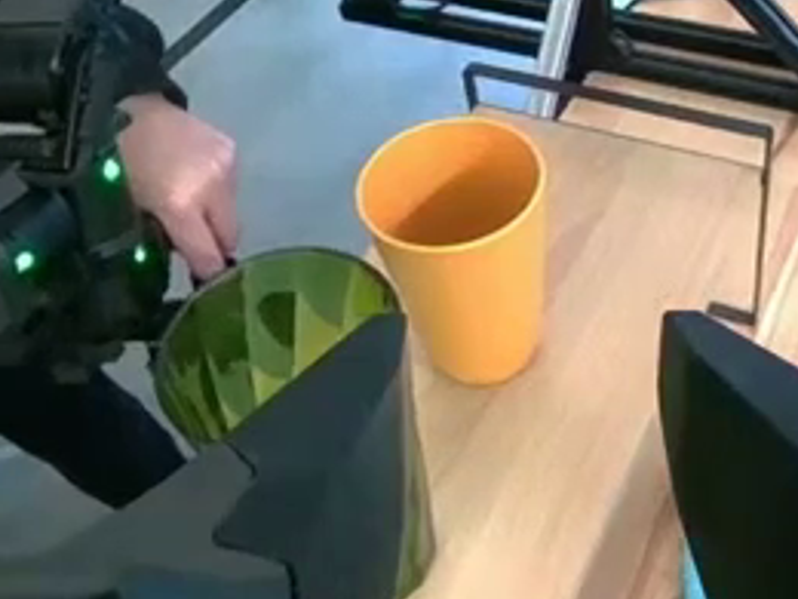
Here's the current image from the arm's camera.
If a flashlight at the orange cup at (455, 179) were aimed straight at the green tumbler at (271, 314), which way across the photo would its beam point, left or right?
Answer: Left
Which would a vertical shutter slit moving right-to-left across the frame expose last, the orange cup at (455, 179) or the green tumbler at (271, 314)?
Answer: The green tumbler
